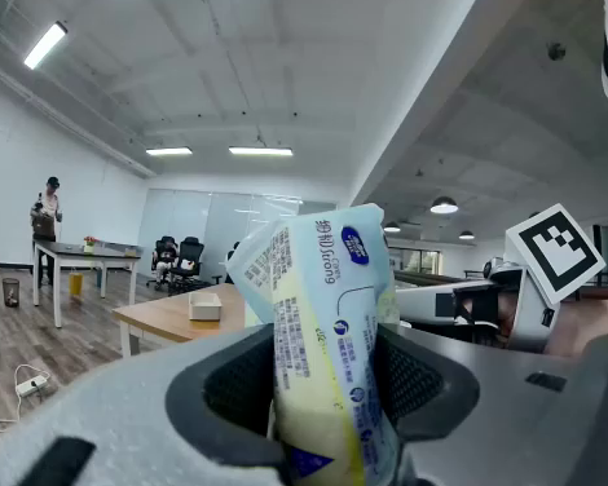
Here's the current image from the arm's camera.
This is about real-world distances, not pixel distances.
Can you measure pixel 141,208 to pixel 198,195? 190 centimeters
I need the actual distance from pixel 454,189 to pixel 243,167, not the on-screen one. 575 centimeters
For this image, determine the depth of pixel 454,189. 439 centimeters
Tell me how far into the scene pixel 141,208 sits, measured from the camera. 469 centimeters
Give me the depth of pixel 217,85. 276 centimeters
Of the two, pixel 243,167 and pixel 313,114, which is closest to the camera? Pixel 313,114
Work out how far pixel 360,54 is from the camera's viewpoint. 194 centimeters
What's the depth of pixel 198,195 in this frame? 469 centimeters
